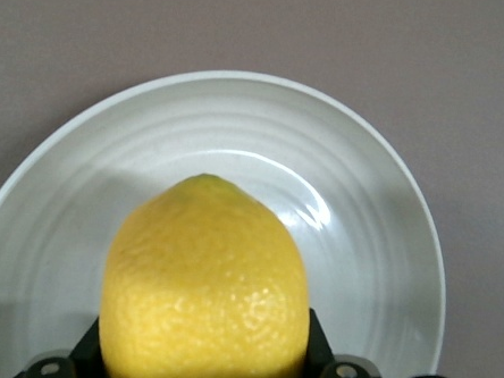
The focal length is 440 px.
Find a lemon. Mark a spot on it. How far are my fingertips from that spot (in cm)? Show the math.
Where the fingertips would meet: pixel (209, 340), depth ≈ 16.4 cm
Lemon: pixel (204, 308), depth ≈ 10.4 cm
Ahead = object depth - fingertip depth = 10.4 - 16.4 = -6.0 cm
Right of the fingertips ≈ 0.3 cm
Down from the fingertips ≈ -3.0 cm
Straight-line distance = √(ahead² + right² + down²) = √((-6.0)² + 0.3² + (-3.0)²) = 6.7 cm
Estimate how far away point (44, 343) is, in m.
0.165
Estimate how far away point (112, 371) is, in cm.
11.5
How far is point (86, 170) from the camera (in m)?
0.162
